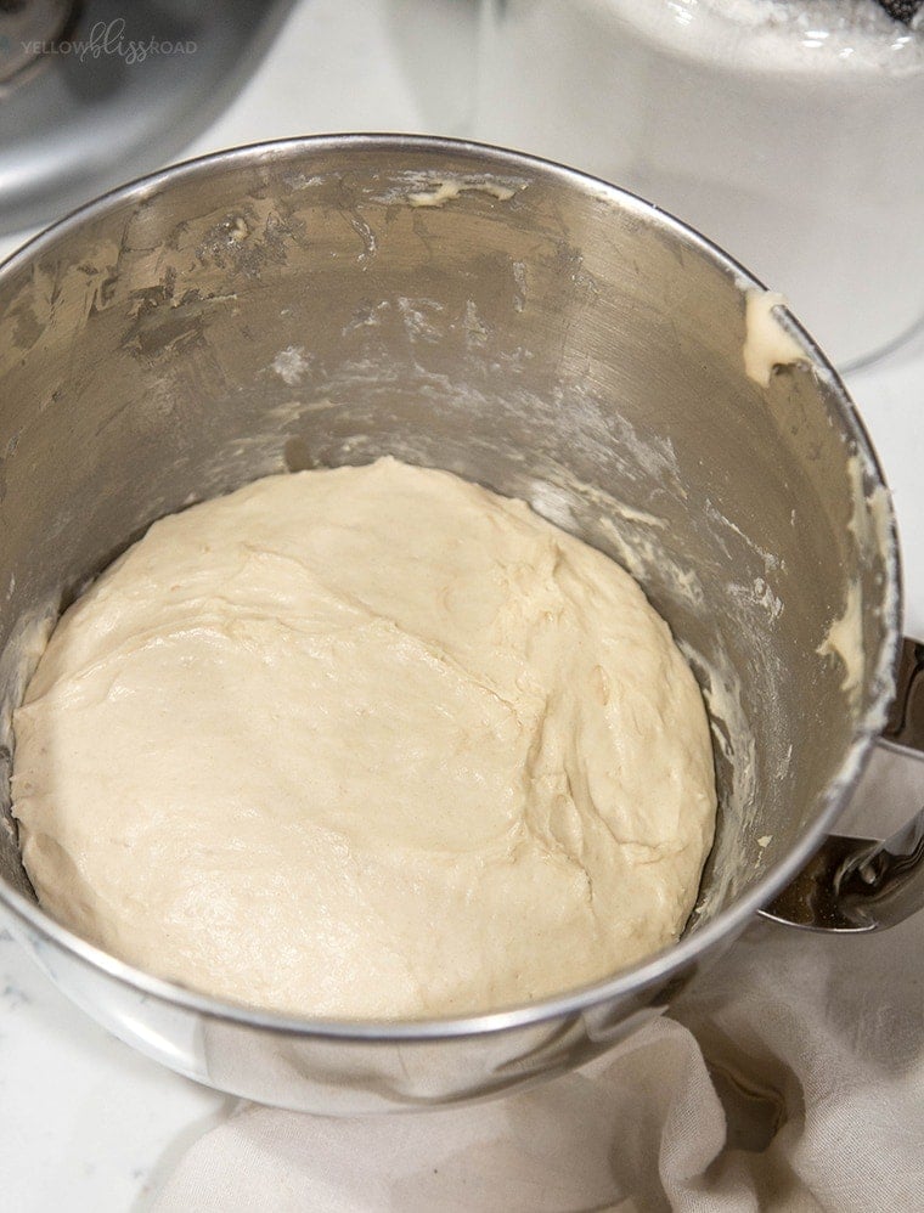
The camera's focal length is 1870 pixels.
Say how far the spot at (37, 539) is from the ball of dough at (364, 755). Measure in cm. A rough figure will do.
11 cm
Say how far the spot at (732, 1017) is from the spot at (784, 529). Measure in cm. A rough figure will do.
13 cm
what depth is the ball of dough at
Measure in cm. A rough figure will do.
50 cm
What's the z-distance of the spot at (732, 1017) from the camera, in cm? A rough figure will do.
48 cm
